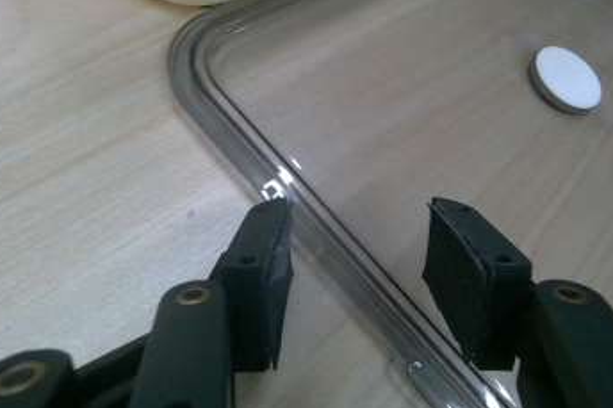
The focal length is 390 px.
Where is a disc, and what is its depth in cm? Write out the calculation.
Location: (565, 77)
Opposite edges: (537, 52), (592, 107)
Apparent size = √((592 - 537)² + (107 - 52)²) = 78 px
Actual size ≈ 3.5 cm
Distance from the camera = focal length · actual size / apparent size = 390 · 3.5 / 78 = 17.5 cm
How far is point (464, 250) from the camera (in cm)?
7.5
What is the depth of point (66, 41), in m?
0.118
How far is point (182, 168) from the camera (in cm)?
11.3
